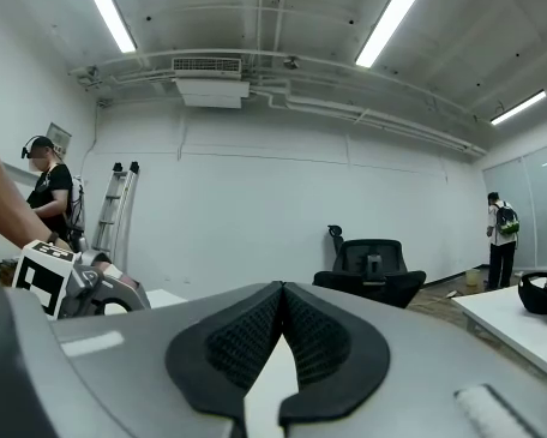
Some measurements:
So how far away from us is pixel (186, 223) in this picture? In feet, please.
Its depth is about 8.3 ft.
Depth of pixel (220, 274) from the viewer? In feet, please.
Depth: 8.2 ft.
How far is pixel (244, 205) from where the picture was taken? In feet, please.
That's 8.5 ft.
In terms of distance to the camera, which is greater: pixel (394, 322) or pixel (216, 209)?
pixel (216, 209)
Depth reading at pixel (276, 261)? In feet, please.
I'd say 8.4 ft.
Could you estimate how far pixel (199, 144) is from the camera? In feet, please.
Looks like 8.8 ft.
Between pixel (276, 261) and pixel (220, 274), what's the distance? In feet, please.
2.7 ft or so.
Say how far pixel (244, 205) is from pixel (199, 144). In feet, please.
Estimated: 4.1 ft.
